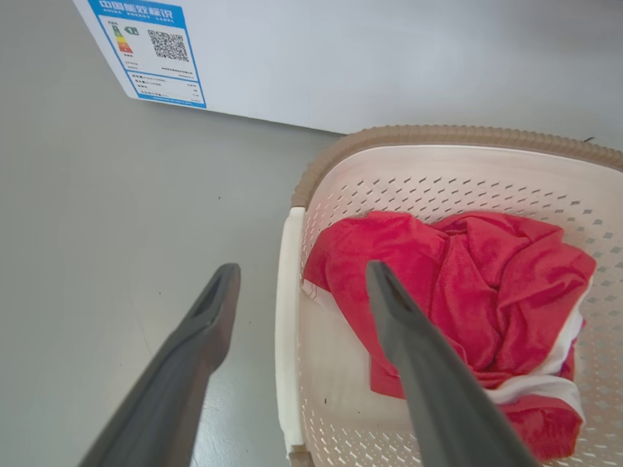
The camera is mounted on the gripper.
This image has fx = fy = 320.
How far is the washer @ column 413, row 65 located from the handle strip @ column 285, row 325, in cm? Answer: Somewhere around 20.5 centimeters.
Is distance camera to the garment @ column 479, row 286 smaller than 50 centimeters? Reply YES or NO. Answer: YES
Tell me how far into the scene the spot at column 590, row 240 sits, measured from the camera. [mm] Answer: 265 millimeters.
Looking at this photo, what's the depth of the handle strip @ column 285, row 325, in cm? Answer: Looks like 15.0 centimeters.
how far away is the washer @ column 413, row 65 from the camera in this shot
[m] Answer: Close to 0.230 meters.
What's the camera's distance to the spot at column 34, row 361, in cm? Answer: That's 27.3 centimeters.
